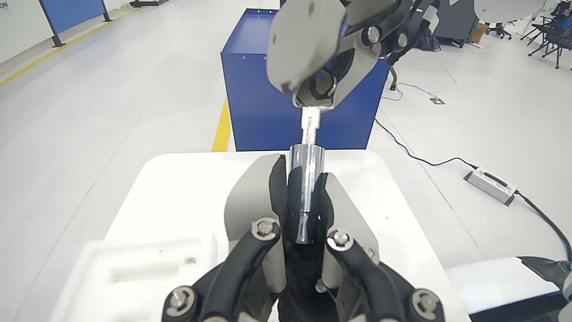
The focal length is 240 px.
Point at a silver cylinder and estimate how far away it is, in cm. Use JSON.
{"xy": [308, 157], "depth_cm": 11.9}
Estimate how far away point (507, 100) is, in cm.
260.9
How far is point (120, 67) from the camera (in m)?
2.460
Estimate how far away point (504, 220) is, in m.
1.321
